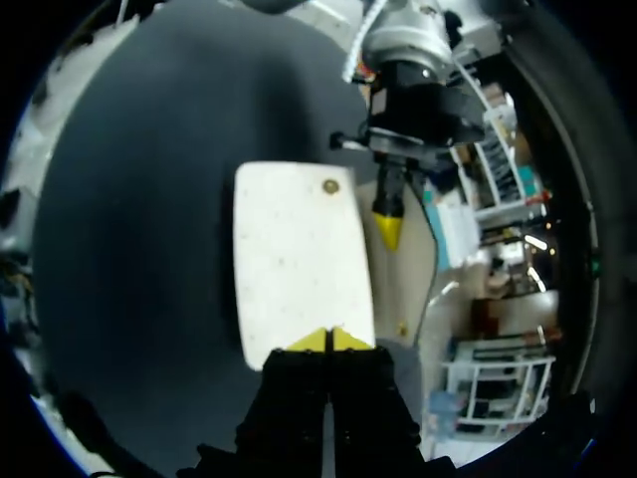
So how far away from us is the point at (x=287, y=259) in this picture? Use centimetres. Return JSON.
=> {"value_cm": 18.9}
What distance is the point at (x=330, y=218) from the camera at? Use centimetres. Return JSON.
=> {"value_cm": 21.2}
is the point at (x=499, y=314) nearer to camera compared to the point at (x=176, y=118)
Return JSON.
=> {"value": false}
The point at (x=346, y=116) is how far from the point at (x=177, y=158)? Use centimetres. Return JSON.
=> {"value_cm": 40.3}
the depth at the point at (x=346, y=116)? Use centimetres. Return JSON.
=> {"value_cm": 44.3}
farther from camera: the point at (x=177, y=158) or the point at (x=422, y=351)? Return JSON.
=> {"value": "point at (x=422, y=351)"}
